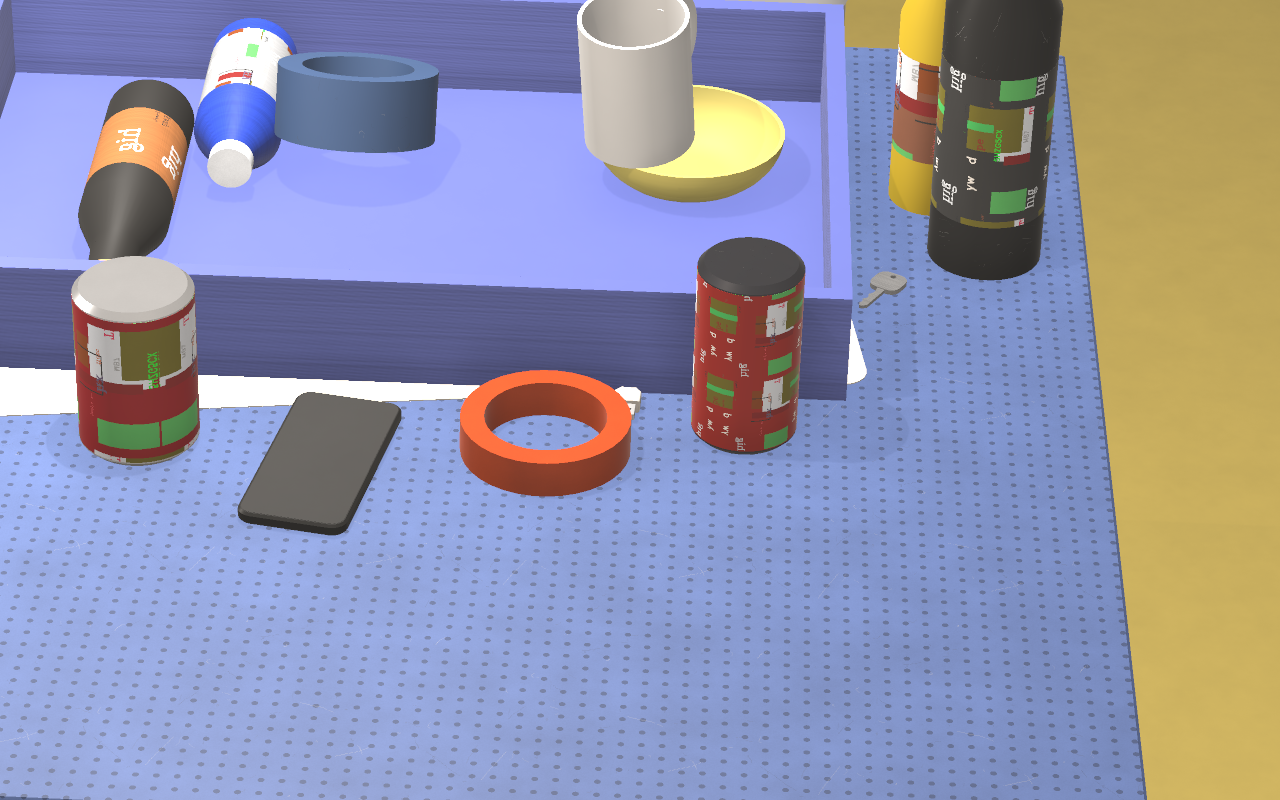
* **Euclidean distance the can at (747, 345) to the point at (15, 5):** 0.69 meters
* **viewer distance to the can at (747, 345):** 2.46 meters
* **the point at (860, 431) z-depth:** 2.53 meters
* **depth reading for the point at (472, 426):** 2.48 meters
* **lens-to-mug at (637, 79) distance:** 2.67 meters
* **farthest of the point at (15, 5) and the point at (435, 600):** the point at (15, 5)
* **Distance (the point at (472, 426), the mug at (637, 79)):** 0.31 meters
